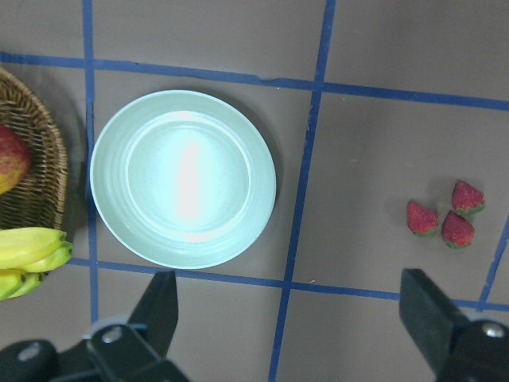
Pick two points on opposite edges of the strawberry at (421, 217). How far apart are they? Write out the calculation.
Real size ≈ 3.0 cm
Edge pixels: (415, 233), (426, 207)
Size in pixels = √((426 - 415)² + (233 - 207)²) = 28 px
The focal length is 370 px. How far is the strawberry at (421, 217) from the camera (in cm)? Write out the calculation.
Distance = focal length × real size / size in pixels = 370 × 3.0 / 28 = 39.6 cm
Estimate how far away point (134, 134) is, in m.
0.39
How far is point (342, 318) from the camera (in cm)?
47.0
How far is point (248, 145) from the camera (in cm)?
39.2
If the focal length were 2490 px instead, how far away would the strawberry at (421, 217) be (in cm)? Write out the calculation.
Distance = focal length × real size / size in pixels = 2490 × 3.0 / 28 = 266.8 cm
